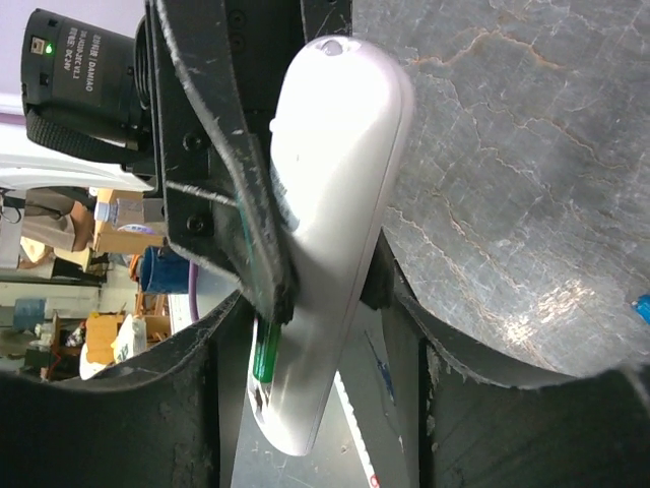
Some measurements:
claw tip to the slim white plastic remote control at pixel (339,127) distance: 3 inches.
